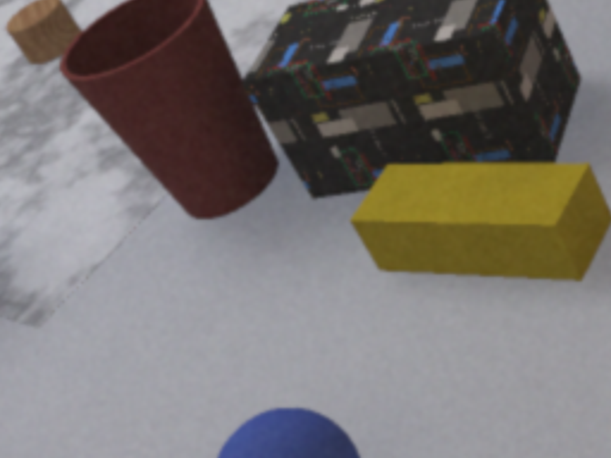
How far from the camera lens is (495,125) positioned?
1.870 feet

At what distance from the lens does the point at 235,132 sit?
0.65 m

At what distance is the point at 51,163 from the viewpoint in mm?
806

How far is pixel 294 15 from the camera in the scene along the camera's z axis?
63.1 centimetres

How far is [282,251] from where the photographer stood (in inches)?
24.49
